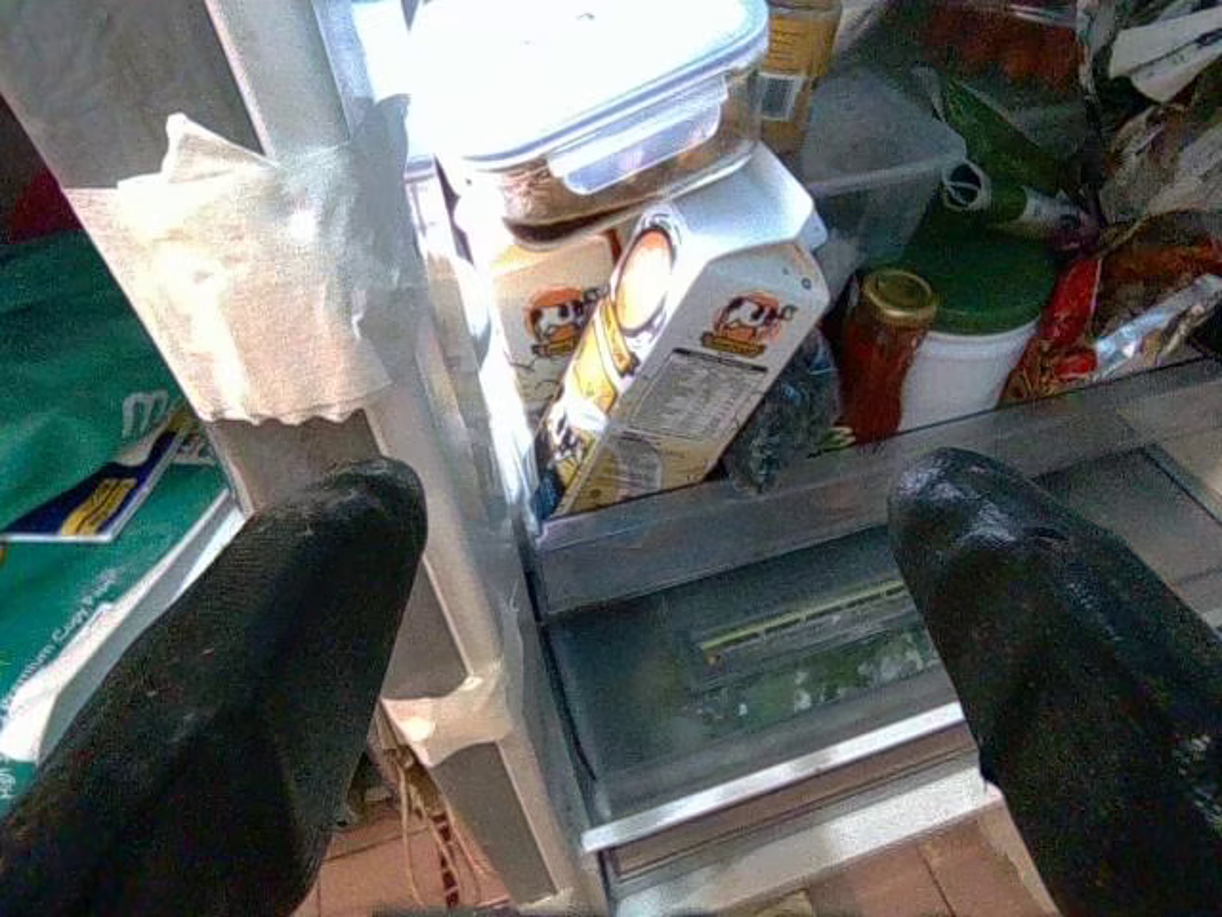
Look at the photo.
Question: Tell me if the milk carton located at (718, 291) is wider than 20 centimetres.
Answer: nope

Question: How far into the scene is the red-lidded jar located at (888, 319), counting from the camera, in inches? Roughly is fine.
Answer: That's 15 inches.

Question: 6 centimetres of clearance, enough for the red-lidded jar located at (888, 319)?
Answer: yep

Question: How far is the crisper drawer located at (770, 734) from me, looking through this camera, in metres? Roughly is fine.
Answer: I'd say 0.45 metres.

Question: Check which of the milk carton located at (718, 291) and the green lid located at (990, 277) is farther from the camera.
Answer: The green lid is more distant.

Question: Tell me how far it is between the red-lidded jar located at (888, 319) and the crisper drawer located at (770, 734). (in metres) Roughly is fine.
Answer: About 0.24 metres.

